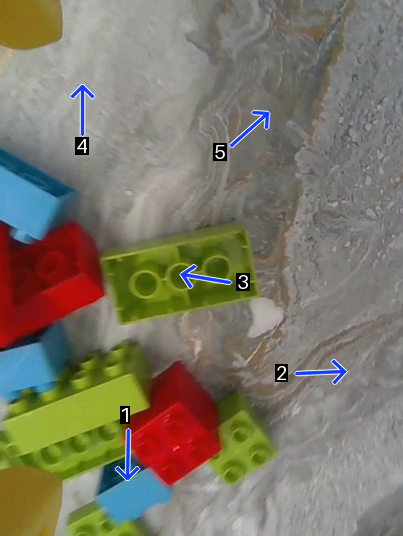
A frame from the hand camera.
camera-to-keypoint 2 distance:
23.2 centimetres
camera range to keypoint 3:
19.7 centimetres
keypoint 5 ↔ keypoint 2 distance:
13.7 centimetres
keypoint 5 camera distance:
19.6 centimetres
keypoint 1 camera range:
20.9 centimetres
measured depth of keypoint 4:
18.9 centimetres
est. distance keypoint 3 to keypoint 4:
9.4 centimetres
